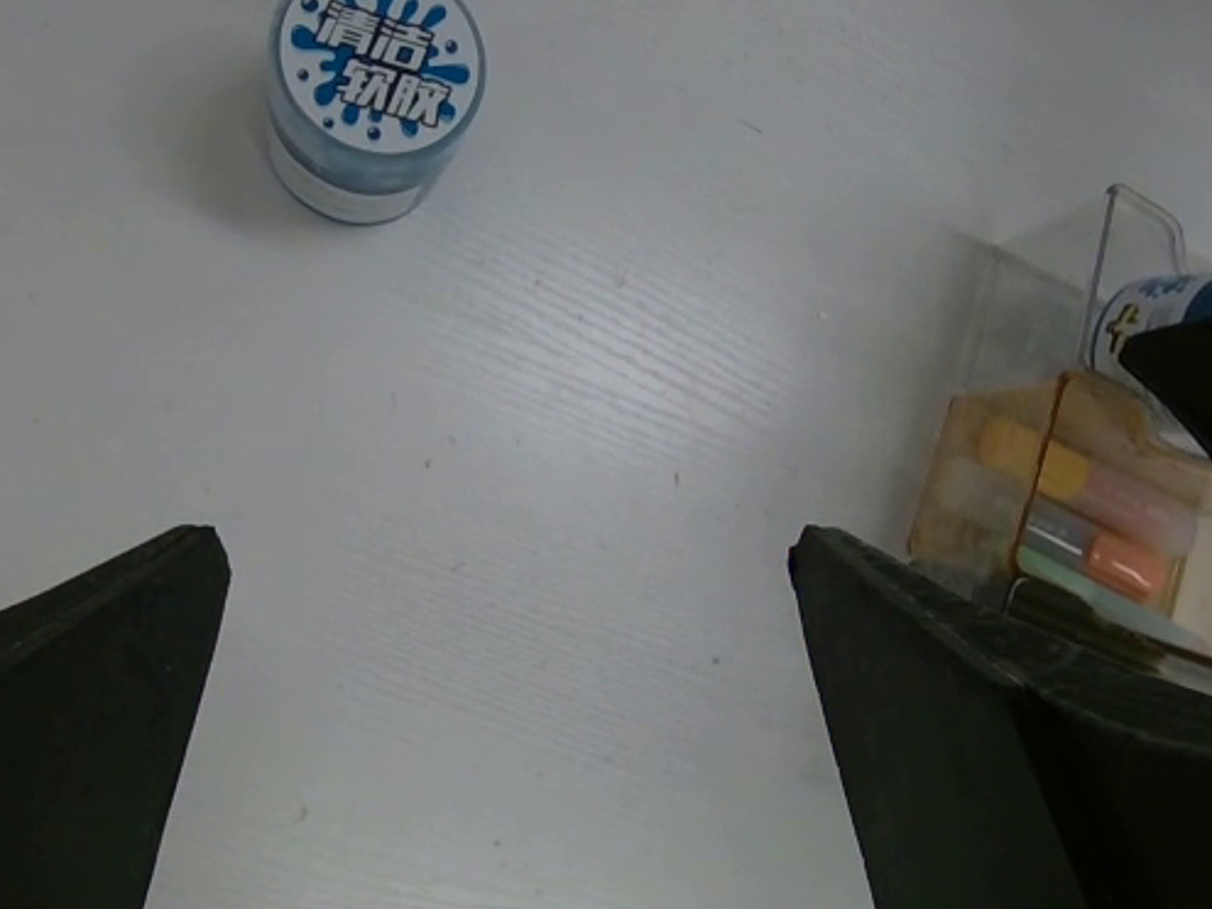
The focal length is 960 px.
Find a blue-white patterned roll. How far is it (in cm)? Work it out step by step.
Location: (378, 47)
Edges: (268, 88), (483, 88)
Size in the image = 483 - 268 = 215 px
Physical size ≈ 6.3 cm
Distance from the camera = focal length · physical size / size in the image = 960 · 6.3 / 215 = 28.1 cm
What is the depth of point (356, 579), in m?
0.340
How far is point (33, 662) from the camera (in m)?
0.095
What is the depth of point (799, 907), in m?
0.383
